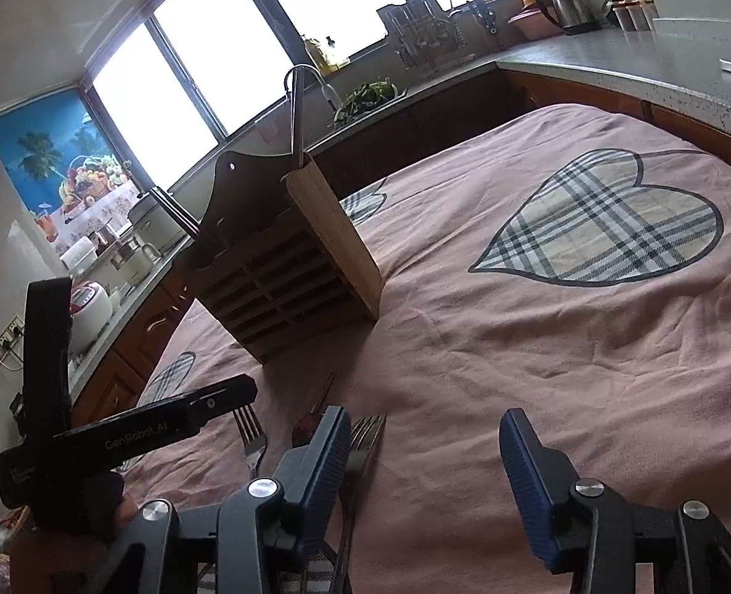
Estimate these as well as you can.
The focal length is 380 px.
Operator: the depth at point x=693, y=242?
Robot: 170 mm
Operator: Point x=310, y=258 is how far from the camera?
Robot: 294 mm
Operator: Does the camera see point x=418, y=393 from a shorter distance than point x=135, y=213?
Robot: yep
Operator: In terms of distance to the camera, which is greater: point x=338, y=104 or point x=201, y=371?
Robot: point x=338, y=104
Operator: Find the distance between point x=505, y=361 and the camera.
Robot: 205 mm
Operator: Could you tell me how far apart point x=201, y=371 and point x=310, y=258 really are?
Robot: 254 mm
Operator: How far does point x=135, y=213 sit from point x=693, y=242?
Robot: 2033 mm
